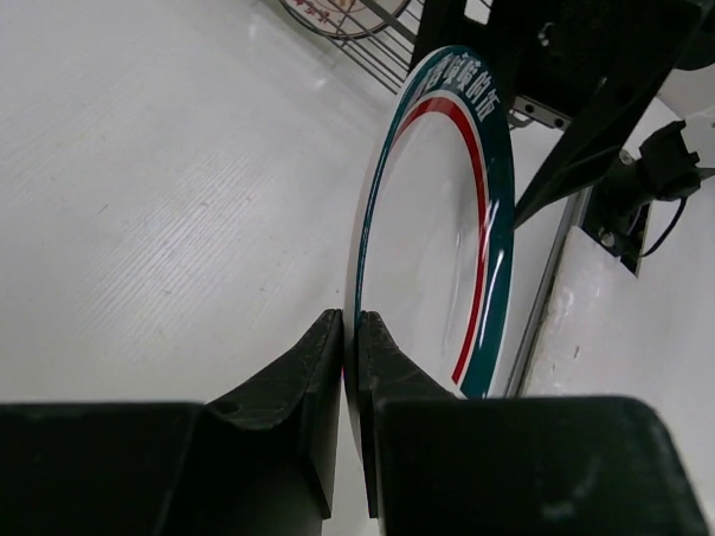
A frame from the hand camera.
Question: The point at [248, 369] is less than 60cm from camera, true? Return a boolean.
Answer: true

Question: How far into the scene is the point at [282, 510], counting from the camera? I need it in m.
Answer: 0.062

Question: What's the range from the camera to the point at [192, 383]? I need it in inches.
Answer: 14.6

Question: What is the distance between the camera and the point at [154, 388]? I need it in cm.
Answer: 35.9

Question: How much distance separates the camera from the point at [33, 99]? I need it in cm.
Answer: 39.1

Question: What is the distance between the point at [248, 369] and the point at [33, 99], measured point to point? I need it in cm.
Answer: 28.9

